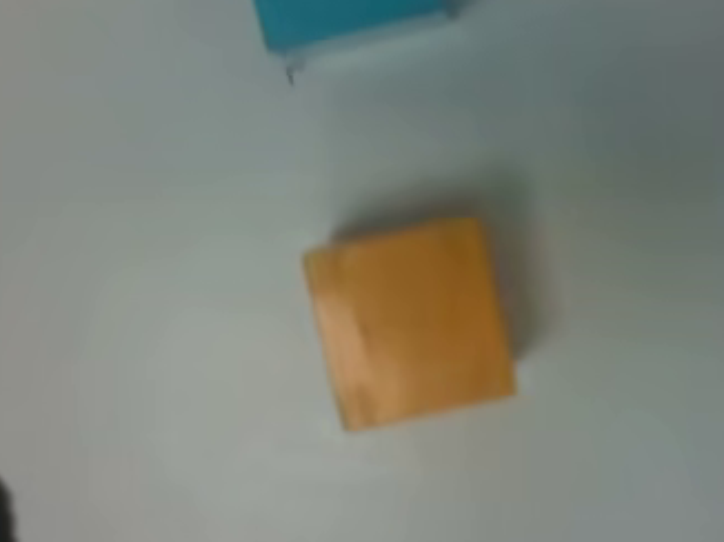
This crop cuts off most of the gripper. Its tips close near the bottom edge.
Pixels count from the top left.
my fingertips and the orange block: how far apart? Roughly is fine.
18 cm

